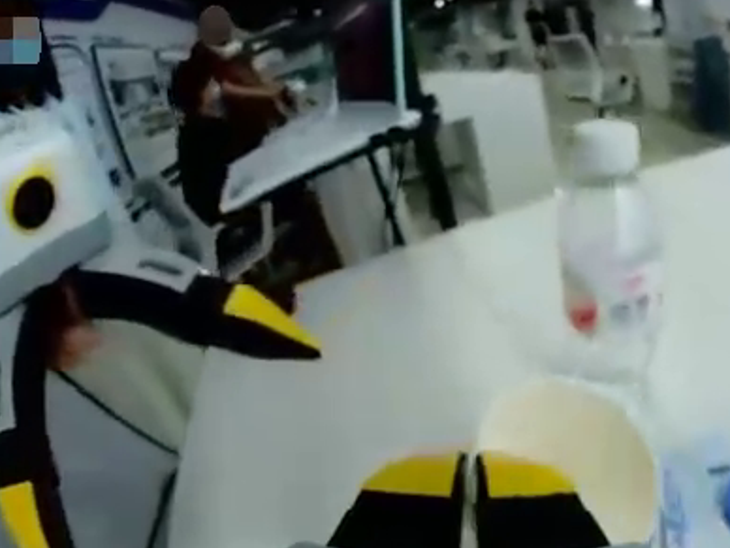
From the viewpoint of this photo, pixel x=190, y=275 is 0.179 meters away.
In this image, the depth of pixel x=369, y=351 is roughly 0.353 meters.
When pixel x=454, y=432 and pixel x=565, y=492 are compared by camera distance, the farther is pixel x=454, y=432.
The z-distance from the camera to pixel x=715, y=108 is 1.899 meters.
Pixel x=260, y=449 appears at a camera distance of 0.298 meters.
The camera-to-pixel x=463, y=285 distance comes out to 0.388 meters.
